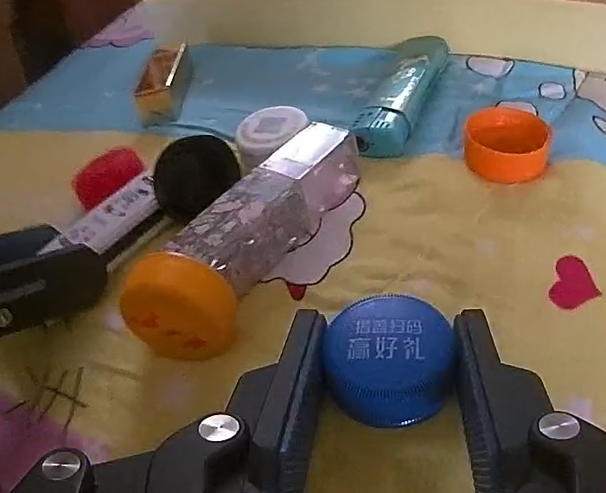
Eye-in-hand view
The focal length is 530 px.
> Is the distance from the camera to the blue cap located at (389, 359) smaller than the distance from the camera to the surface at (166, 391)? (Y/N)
Y
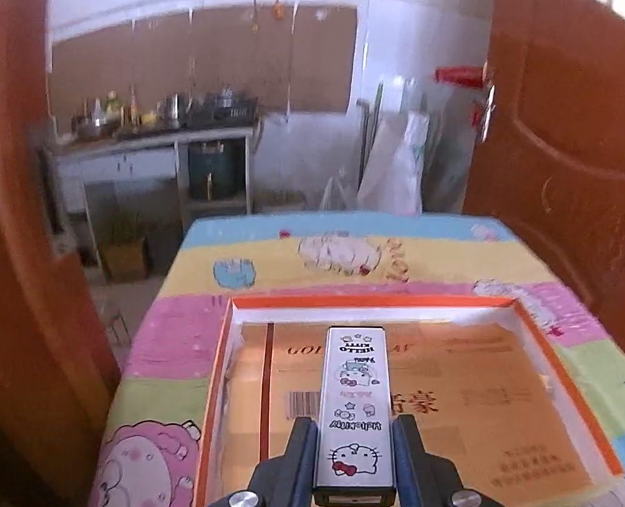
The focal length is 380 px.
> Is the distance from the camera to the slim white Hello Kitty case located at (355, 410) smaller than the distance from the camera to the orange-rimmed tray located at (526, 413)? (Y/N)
Y
